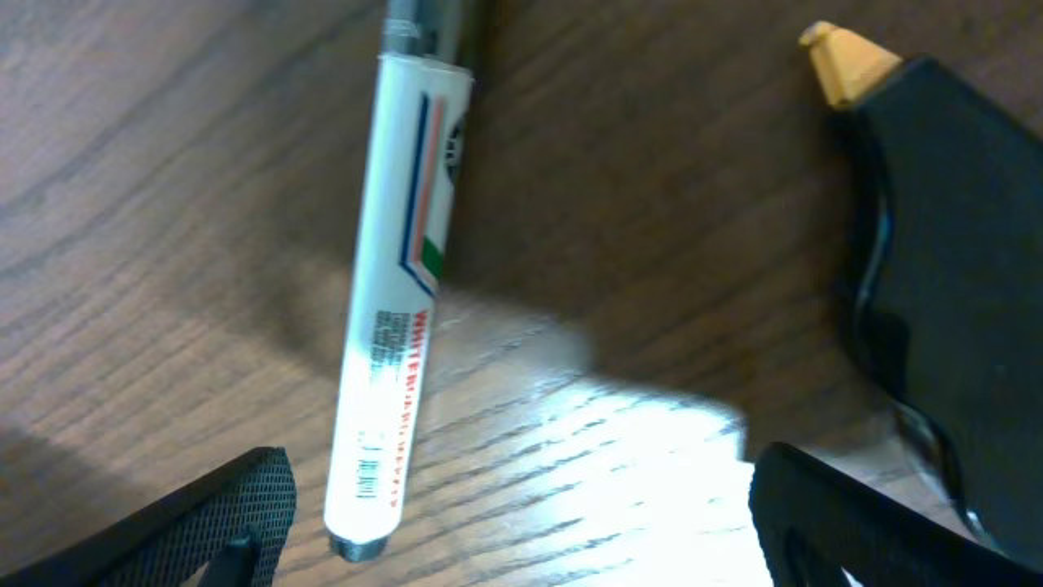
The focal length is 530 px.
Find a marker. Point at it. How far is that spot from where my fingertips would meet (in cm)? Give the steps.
Where the fingertips would meet: at (515, 485), depth ≈ 9.5 cm
Marker: at (426, 79), depth ≈ 8.2 cm
Forward = object depth - fingertip depth = 8.2 - 9.5 = -1.3 cm
Right of the fingertips ≈ -1.4 cm
Down from the fingertips ≈ -6.8 cm
Total distance = √(forward² + right² + down²) = √((-1.3)² + (-1.4)² + (-6.8)²) = 7.1 cm
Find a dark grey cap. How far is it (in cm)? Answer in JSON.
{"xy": [356, 553], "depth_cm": 10.9}
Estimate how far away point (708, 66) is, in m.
0.085
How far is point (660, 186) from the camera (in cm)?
9.2
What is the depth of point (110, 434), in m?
0.135
